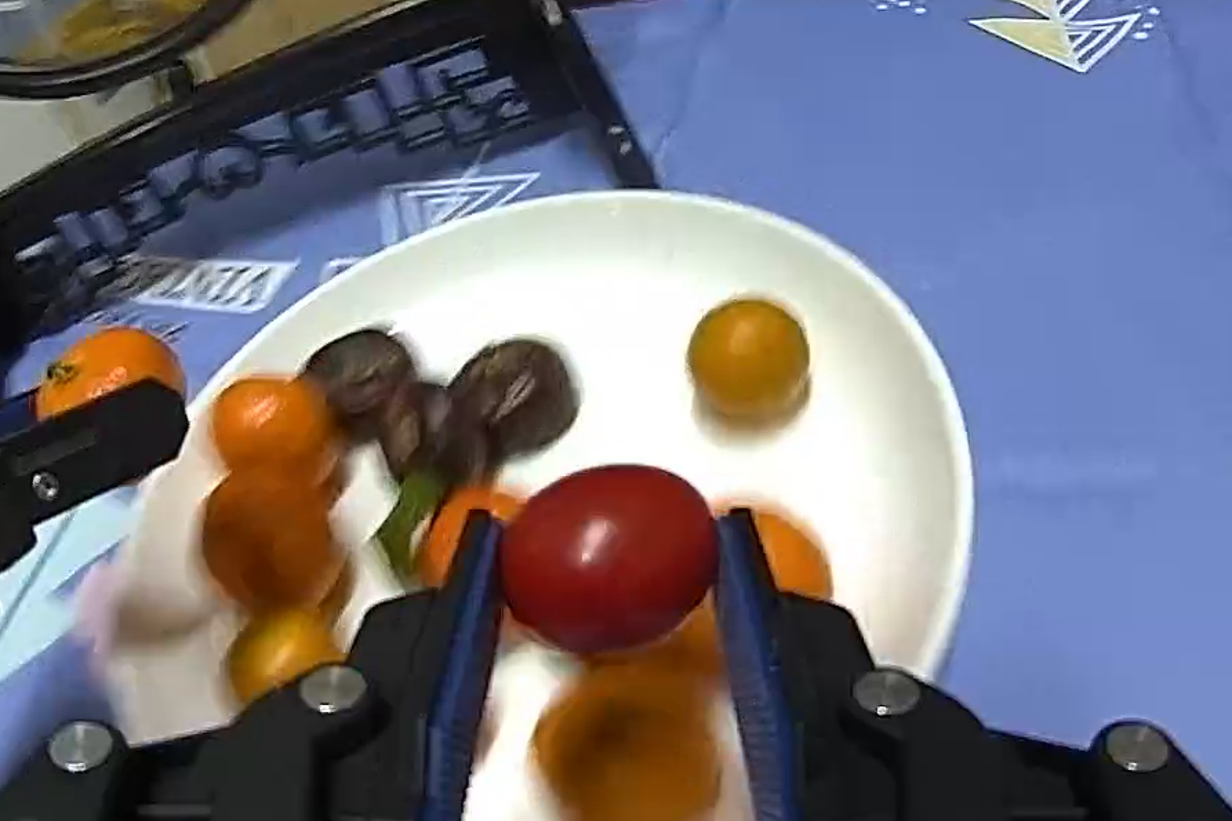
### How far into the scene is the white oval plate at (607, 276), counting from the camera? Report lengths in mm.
Maybe 306 mm.

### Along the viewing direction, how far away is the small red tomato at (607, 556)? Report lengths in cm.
It's about 10.8 cm away.

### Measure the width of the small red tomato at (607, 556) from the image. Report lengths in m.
The small red tomato at (607, 556): about 0.029 m.

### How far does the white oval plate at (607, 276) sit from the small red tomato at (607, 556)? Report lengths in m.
Roughly 0.203 m in a straight line.

